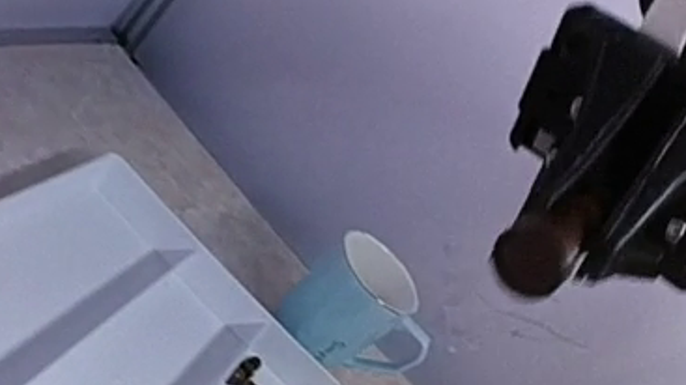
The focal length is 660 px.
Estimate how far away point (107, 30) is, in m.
0.776
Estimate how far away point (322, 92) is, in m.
0.721
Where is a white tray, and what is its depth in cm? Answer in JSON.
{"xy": [55, 324], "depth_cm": 40.0}
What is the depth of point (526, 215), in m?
0.146
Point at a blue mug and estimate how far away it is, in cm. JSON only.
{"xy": [354, 299], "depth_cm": 48.4}
